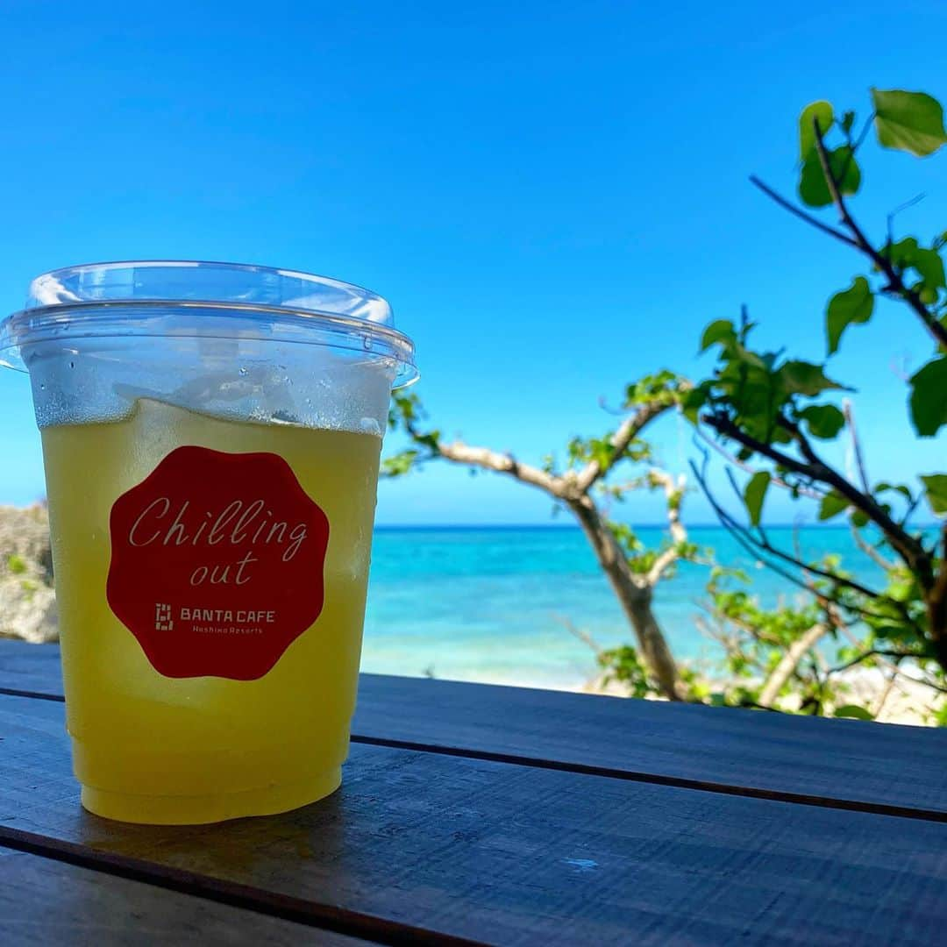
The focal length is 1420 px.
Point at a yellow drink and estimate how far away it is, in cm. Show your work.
Location: (203, 715)
Opposite edges: (195, 414), (212, 820)
Size in pixels = √((212 − 195)² + (820 − 414)²) = 406 px
Physical size ≈ 8.9 cm
Depth = focal length × physical size ÷ size in pixels = 1420 × 8.9 ÷ 406 = 31.1 cm
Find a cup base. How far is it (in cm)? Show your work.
Location: (209, 803)
Opposite edges: (83, 807), (338, 788)
Size in pixels = √((338 − 83)² + (807 − 788)²) = 256 px
Physical size ≈ 5.6 cm
Depth = focal length × physical size ÷ size in pixels = 1420 × 5.6 ÷ 256 = 31.1 cm
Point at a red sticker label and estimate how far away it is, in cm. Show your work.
Location: (216, 563)
Opposite edges: (195, 676), (237, 454)
Size in pixels = √((237 − 195)² + (676 − 454)²) = 226 px
Physical size ≈ 4.8 cm
Depth = focal length × physical size ÷ size in pixels = 1420 × 4.8 ÷ 226 = 30.2 cm
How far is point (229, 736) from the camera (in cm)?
30.7
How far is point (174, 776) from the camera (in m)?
0.31
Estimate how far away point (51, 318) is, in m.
0.32
